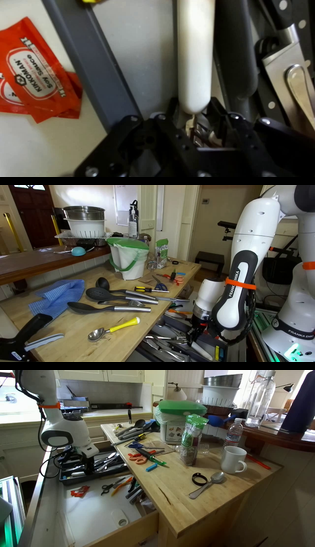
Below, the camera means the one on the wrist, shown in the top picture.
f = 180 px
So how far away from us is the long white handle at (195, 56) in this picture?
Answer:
About 14.0 cm.
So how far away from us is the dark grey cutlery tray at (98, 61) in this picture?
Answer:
About 12.9 cm.
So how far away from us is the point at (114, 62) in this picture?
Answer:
About 15.0 cm.
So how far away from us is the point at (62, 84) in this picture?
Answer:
About 15.2 cm.
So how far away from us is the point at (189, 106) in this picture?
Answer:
About 15.6 cm.
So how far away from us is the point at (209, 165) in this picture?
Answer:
About 7.5 cm.
